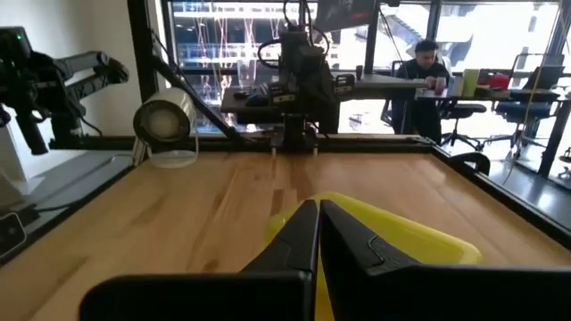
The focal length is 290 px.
Q: Tell me the distance from the viewpoint to the spot at pixel <241, 213>. Report lengths in cm. No need to be exact. Answer in JSON.
A: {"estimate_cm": 47}
Q: Tell me the distance from the viewpoint to the spot at pixel <329, 227>. Report lengths in cm. No need to be exact. Answer in JSON.
A: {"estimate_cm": 8}
Q: Tell me the distance from the viewpoint to the spot at pixel <471, 96>. Report lengths in cm. No need to be exact. Answer in JSON.
A: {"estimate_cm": 218}
Q: Tell me the distance from the viewpoint to the spot at pixel <251, 183>. Report lengths in cm. No need to be exact. Answer in JSON.
A: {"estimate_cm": 58}
Q: Tell me the distance from the viewpoint to the spot at pixel <249, 158>. Report lengths in cm. No need to be exact. Answer in JSON.
A: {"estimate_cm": 71}
Q: Tell me the distance from the viewpoint to the spot at pixel <556, 51>. Report lengths in cm. No need to be exact. Answer in JSON.
A: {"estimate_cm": 285}
